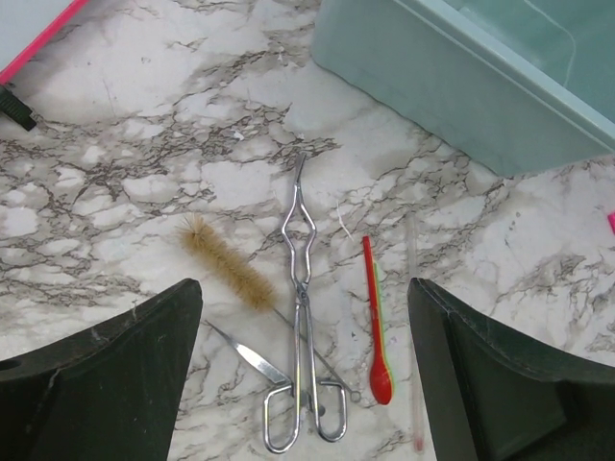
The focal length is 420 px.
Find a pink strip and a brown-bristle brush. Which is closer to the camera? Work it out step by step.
Pink strip: pixel (7, 71), depth ≈ 27.2 cm
Brown-bristle brush: pixel (205, 245), depth ≈ 32.8 cm
Comparison: 27.2 < 32.8
Closer to the camera: pink strip
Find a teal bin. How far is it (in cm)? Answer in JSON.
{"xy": [536, 81], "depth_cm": 27.3}
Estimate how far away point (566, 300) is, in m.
0.445
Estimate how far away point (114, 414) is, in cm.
8.6
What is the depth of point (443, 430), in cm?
11.0
